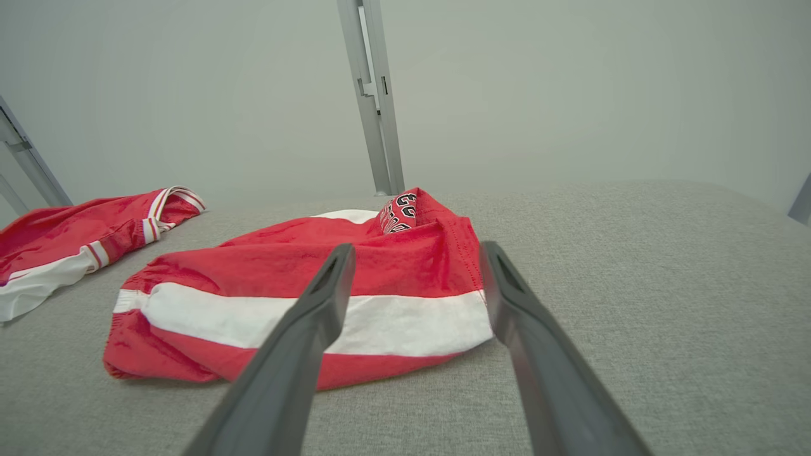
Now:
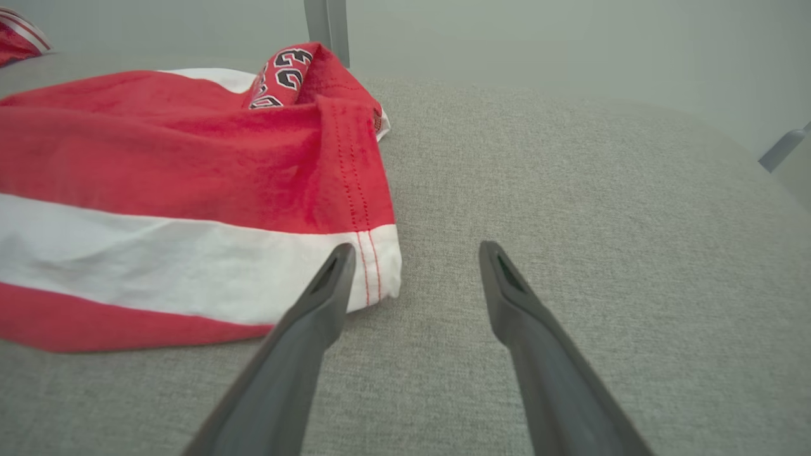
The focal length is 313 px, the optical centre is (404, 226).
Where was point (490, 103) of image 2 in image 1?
[531, 202]
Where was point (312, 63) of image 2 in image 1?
[416, 200]
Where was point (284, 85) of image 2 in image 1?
[407, 216]
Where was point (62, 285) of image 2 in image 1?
hidden
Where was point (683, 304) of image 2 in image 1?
[721, 321]
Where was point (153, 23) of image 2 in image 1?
[255, 180]
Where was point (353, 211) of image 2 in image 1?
[473, 278]
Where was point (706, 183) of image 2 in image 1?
[722, 233]
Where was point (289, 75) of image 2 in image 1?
[409, 209]
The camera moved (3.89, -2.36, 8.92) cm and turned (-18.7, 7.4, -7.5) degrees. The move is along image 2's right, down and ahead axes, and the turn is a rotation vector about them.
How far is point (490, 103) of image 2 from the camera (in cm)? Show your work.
Match in image 1: (531, 202)
Lens distortion: small
Corrected for the turn = (531, 202) rotated by (18.7, -7.4, 7.5) degrees = (502, 112)
Parallax in x = 502 - 490 = 12 px
Pixels from centre = 502 - 404 = 98 px
Depth = (focal length × move right - pixels from centre × move ahead) / parallax = (313 × 3.89 - 98 × 8.92) / 12 = (1217.57 - 874.16) / 12 = 343.41 / 12 = 28.6 cm
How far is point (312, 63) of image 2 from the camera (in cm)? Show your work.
Match in image 1: (416, 200)
Lens distortion: small
Corrected for the turn = (416, 200) rotated by (18.7, -7.4, 7.5) degrees = (385, 89)
Parallax in x = 385 - 312 = 73 px
Pixels from centre = 385 - 404 = -19 px
Depth = (focal length × move right - pixels from centre × move ahead) / parallax = (313 × 3.89 - (-19) × 8.92) / 73 = (1217.57 - (-169.48)) / 73 = 1387.05 / 73 = 19.0 cm
